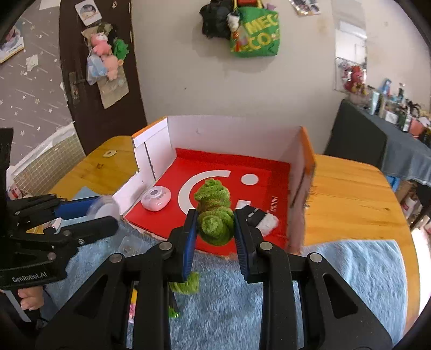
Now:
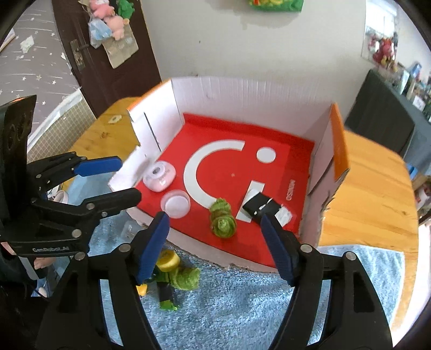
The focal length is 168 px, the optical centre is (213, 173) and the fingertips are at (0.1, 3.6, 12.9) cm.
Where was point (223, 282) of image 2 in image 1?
[223, 285]
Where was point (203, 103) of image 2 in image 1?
[193, 138]
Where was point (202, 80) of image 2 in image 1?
[193, 117]
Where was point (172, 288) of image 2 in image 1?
[172, 295]
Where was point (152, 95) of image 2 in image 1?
[151, 128]
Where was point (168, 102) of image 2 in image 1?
[164, 137]
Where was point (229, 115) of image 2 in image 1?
[216, 149]
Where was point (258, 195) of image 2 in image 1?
[245, 206]
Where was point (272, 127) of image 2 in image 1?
[253, 155]
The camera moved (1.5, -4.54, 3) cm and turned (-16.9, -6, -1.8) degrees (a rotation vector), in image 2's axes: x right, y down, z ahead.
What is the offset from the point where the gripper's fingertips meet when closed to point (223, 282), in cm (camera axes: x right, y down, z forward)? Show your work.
Same point in image 1: (223, 285)
Lens distortion: large, but it has little effect on this depth
With the camera's turn undone = (223, 285) rotated by (16.9, 6, 1.8) degrees = (236, 225)
Shift in y = 225 - 282 = -57 px
Pixels from centre = 225 - 173 = 52 px
Depth = (focal length × move down - pixels from centre × move ahead) / shift = (168 × (-4.54) - 52 × 3) / (-57) = (-762.72 - 156) / (-57) = -918.72 / (-57) = 16.1 cm
Right of the camera ≈ 1.2 cm
Down from the camera ≈ 12.4 cm
From the fingertips = (right, down, depth) - fingertips = (1.2, 12.4, 16.1) - (0.1, 3.6, 12.9) = (1.1, 8.8, 3.2) cm
Is that point where the fingertips would close? no
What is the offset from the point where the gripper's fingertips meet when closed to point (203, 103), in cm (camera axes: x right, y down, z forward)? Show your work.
Same point in image 1: (193, 138)
Lens distortion: too large to triangulate
Depth ≈ 27.2 cm
Right of the camera ≈ -1.7 cm
Down from the camera ≈ -12.1 cm
From the fingertips = (right, down, depth) - fingertips = (-1.7, -12.1, 27.2) - (0.1, 3.6, 12.9) = (-1.8, -15.7, 14.3) cm
Is that point where the fingertips would close? no
